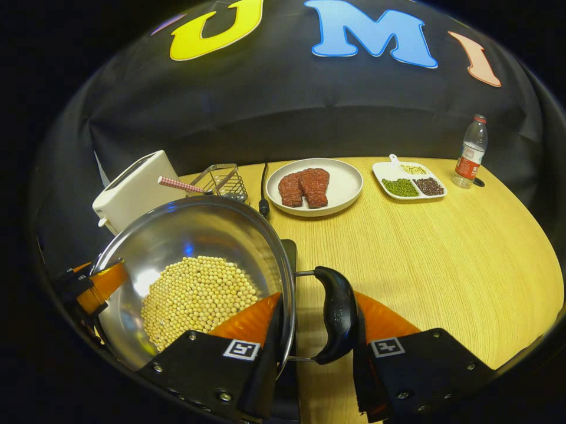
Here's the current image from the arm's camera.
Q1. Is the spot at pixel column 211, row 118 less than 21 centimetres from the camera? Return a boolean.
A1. false

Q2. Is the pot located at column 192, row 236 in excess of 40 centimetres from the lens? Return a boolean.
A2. false

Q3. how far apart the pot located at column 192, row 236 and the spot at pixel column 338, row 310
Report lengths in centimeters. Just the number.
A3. 20.5

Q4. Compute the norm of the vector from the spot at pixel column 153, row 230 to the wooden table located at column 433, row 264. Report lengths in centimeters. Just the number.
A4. 41.0

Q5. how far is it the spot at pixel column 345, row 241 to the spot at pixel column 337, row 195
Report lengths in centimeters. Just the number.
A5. 12.3

